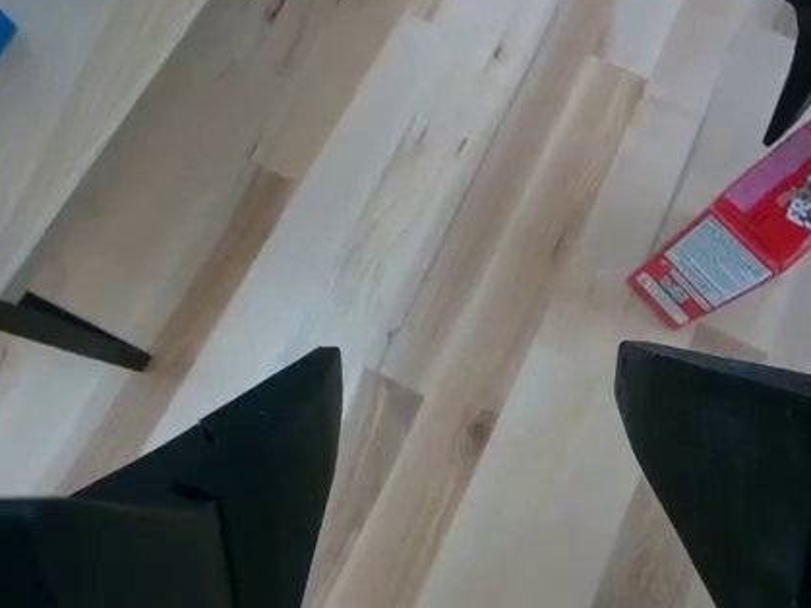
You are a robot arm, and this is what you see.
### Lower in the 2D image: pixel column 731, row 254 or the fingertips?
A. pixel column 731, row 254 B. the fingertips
B

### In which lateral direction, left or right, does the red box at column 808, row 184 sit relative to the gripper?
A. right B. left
A

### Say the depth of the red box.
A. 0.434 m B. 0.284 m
B

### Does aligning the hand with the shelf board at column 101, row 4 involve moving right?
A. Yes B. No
B

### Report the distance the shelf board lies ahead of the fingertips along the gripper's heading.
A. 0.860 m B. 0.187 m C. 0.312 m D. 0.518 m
B

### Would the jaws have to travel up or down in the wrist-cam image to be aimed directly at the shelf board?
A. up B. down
A

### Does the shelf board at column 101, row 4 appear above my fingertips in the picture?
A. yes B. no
A

